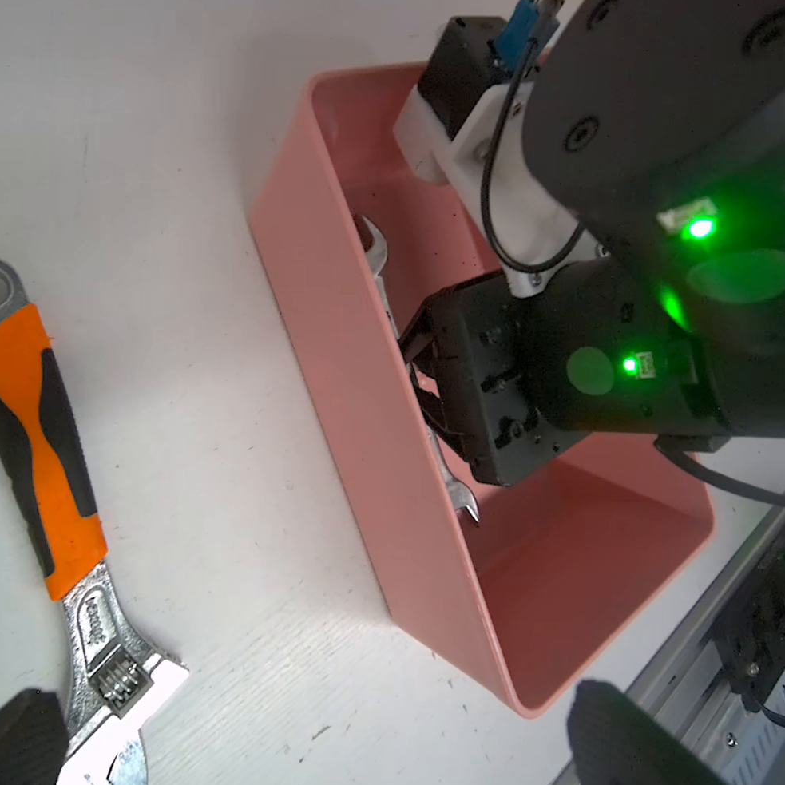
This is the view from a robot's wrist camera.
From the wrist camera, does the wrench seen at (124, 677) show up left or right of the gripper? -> Left.
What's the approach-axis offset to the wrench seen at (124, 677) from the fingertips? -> 0.076 m.
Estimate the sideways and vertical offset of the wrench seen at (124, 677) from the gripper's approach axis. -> Left by 0.075 m, down by 0.090 m.
